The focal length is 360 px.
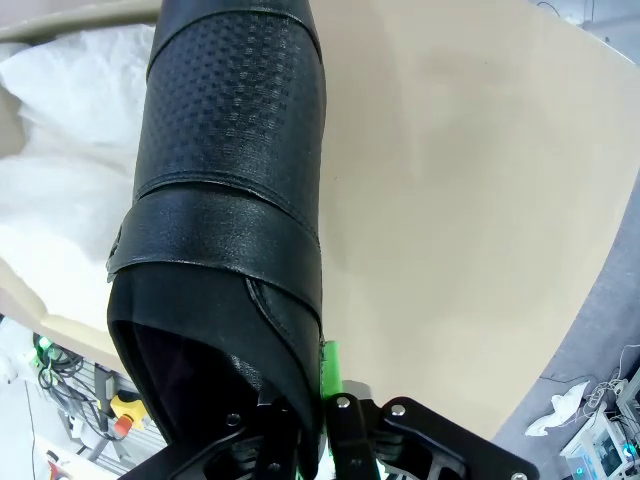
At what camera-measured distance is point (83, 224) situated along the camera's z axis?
1.099 ft

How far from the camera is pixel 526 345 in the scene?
39.4 centimetres

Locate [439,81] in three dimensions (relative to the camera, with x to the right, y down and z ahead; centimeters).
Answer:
(10.7, -15.1, 28.8)

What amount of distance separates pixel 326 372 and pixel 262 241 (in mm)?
53

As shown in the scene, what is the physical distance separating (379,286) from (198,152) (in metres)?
0.31

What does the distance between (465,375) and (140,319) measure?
43.8 cm

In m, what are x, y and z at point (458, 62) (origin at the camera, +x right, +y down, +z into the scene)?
(0.124, -0.168, 0.278)

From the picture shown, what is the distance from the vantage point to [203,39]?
103 millimetres

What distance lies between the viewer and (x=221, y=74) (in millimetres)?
100

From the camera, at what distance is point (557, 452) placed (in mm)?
1689

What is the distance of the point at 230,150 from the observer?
0.316 feet

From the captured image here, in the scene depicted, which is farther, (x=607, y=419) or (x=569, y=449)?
(x=569, y=449)

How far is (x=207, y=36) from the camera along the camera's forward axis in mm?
103

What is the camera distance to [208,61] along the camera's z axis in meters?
0.10

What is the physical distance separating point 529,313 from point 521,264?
7.0 cm

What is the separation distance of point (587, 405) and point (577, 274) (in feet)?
6.05

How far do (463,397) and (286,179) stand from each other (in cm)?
45.2

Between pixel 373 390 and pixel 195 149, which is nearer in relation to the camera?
pixel 195 149

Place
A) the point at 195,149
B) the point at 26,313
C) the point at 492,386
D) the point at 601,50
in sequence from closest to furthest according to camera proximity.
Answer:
the point at 195,149 → the point at 601,50 → the point at 492,386 → the point at 26,313

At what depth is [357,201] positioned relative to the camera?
1.133ft

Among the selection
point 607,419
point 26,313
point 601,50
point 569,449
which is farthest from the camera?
point 569,449

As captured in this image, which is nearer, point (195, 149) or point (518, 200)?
point (195, 149)

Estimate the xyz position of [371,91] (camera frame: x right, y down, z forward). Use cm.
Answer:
(4.7, -14.1, 30.0)
